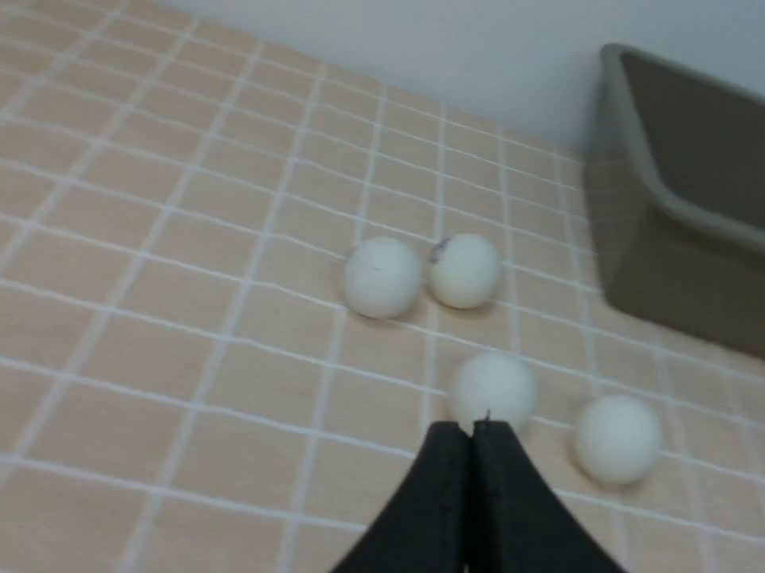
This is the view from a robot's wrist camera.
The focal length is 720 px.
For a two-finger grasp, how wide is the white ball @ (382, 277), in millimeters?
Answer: ~37 mm
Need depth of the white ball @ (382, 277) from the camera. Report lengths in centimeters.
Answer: ~33.0 cm
